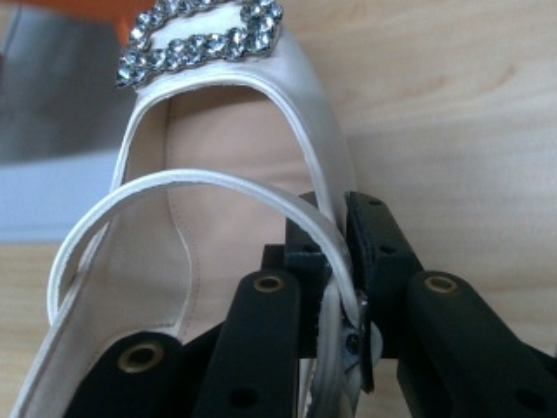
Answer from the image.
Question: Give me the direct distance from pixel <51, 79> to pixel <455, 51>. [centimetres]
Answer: 31.2cm

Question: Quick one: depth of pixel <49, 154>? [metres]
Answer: I'd say 0.296m.

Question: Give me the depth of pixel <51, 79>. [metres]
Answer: It's about 0.324m away.

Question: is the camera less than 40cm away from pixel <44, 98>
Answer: yes

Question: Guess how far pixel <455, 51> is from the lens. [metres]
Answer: The depth is 0.201m.

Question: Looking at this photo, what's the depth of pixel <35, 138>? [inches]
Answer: Maybe 12.1in.

